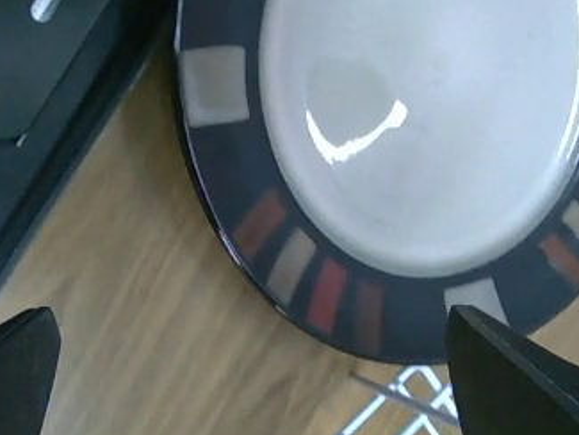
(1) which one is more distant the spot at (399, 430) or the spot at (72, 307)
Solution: the spot at (399, 430)
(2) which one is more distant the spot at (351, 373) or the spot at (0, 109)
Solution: the spot at (351, 373)
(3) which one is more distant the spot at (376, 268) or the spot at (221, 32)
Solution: the spot at (376, 268)
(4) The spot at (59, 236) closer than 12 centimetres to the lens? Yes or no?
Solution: no
